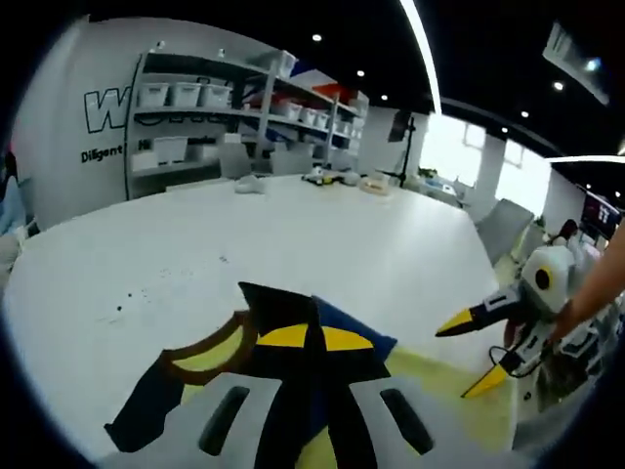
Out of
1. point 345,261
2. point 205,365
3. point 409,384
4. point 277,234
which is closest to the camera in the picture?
point 409,384

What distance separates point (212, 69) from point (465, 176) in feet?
18.882

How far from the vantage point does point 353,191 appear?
1150mm

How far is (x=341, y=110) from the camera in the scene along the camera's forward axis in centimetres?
378.4

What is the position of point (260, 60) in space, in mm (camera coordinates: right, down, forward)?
(-774, -2383, 2026)

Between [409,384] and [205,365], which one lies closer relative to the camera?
[409,384]

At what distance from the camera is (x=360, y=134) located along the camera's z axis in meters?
4.563

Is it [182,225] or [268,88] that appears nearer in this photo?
[182,225]

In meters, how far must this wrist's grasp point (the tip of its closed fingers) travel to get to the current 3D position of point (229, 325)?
0.172

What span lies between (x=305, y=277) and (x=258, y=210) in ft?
1.150

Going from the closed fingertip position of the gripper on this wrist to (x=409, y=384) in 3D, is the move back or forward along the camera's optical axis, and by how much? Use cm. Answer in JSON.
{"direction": "back", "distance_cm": 7.4}

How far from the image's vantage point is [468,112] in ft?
12.265

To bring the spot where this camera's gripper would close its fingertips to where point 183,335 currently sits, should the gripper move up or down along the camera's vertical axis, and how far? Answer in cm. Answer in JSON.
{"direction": "down", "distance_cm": 7.9}

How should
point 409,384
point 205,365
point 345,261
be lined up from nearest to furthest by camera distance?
point 409,384
point 205,365
point 345,261

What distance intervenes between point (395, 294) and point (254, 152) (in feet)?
7.735

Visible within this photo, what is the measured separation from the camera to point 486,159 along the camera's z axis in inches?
151.05

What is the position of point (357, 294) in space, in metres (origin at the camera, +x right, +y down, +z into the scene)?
(0.072, 0.106, 0.345)

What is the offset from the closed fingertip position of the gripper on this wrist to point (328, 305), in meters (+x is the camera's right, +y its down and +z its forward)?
(0.020, 0.055, 0.170)

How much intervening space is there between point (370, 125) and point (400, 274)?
5.917 metres

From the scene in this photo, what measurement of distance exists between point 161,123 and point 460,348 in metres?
2.749

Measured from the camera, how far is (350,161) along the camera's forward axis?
3.175 metres

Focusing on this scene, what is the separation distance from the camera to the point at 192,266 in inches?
13.02

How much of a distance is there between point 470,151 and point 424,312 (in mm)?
5834

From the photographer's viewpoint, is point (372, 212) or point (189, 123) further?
point (189, 123)

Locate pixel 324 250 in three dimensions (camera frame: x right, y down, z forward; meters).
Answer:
(0.018, 0.038, 0.469)

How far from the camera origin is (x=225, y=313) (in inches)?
10.06

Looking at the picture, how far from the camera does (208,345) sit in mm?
199
